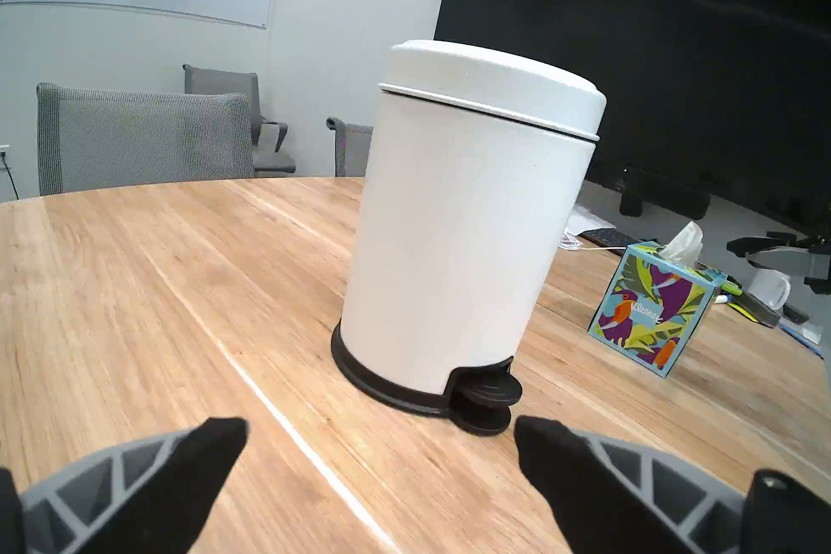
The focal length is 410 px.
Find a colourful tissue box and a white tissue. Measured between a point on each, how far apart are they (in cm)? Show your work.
Colourful tissue box: at (652, 306), depth ≈ 47.5 cm
White tissue: at (682, 251), depth ≈ 45.5 cm
Offset in the image plane ≈ 7.1 cm
Depth offset = 47.5 - 45.5 = 2.0 cm
Straight-line distance = √(offset in the image plane² + depth offset²) = √(7.1² + 2.0²) = 7.4 cm
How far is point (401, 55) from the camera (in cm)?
26.0
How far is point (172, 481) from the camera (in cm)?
7.6
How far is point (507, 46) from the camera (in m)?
1.224
